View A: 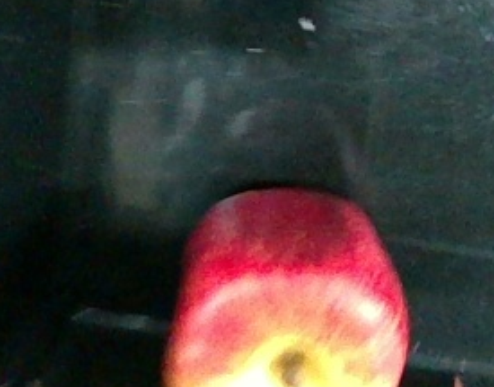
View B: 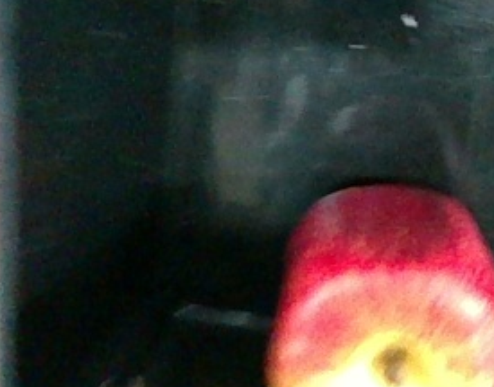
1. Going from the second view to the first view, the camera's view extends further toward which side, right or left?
right
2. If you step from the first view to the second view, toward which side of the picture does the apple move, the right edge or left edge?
right edge
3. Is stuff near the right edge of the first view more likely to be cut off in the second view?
yes
